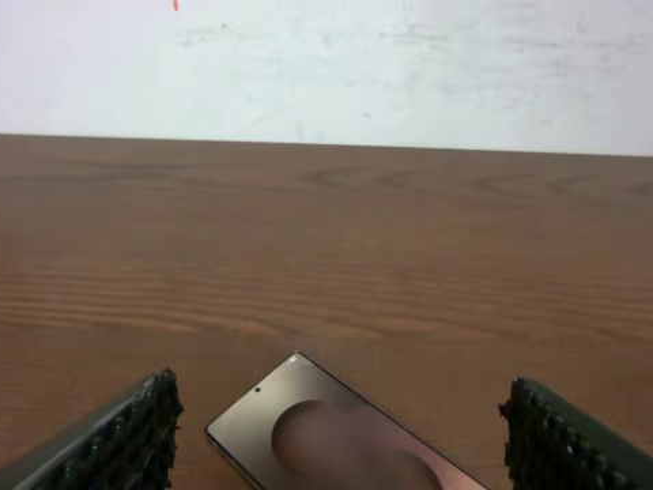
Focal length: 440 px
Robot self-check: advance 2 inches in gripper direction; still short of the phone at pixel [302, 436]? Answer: yes
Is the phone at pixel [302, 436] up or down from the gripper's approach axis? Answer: down
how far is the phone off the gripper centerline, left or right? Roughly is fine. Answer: 1 inch left
